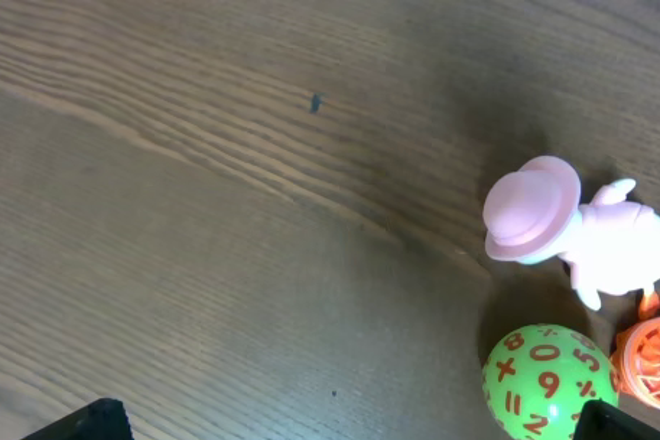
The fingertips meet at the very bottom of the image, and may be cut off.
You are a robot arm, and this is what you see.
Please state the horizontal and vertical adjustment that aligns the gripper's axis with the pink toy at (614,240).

Right 151 mm, then down 31 mm.

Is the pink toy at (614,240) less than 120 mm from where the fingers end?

No.

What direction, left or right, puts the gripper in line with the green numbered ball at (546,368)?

Right.

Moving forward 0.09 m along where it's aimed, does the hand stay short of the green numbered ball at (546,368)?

Yes.

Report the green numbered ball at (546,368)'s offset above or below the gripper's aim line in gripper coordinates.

Down 74 mm.

